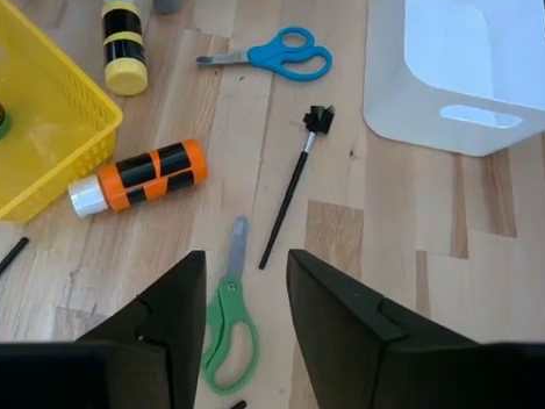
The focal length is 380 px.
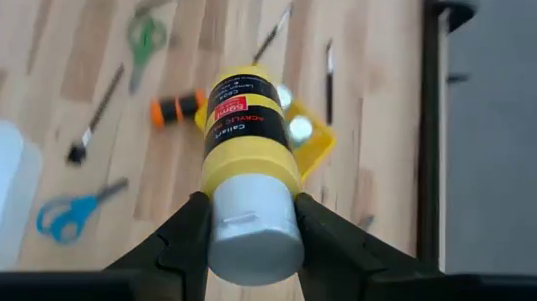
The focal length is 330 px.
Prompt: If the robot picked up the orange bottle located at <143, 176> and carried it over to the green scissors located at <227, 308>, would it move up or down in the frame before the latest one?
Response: down

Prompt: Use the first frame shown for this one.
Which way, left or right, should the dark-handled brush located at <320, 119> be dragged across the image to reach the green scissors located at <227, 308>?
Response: left

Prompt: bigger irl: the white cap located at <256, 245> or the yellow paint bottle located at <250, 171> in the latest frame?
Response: the yellow paint bottle

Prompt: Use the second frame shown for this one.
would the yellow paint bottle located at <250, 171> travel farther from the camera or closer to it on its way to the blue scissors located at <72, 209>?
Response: farther

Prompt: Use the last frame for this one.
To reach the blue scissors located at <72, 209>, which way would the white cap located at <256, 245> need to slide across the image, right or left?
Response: left

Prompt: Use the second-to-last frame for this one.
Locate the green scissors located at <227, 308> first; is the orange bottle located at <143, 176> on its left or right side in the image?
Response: left

